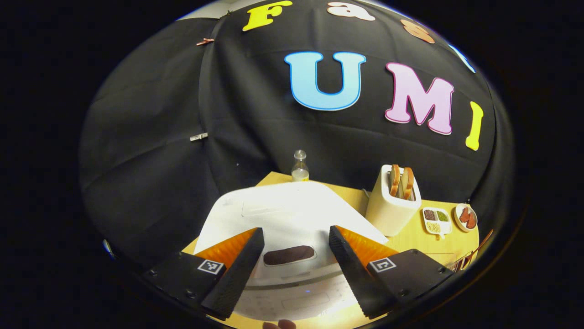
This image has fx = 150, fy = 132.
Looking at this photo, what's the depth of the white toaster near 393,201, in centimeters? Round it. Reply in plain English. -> Seen from the camera, the white toaster near 393,201 lies at a depth of 29 cm.
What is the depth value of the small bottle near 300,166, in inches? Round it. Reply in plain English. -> From the viewpoint of this photo, the small bottle near 300,166 is 19 in away.
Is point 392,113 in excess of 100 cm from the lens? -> no
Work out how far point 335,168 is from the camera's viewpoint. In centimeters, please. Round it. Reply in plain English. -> The z-distance from the camera to point 335,168 is 65 cm.
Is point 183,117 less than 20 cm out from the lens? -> no
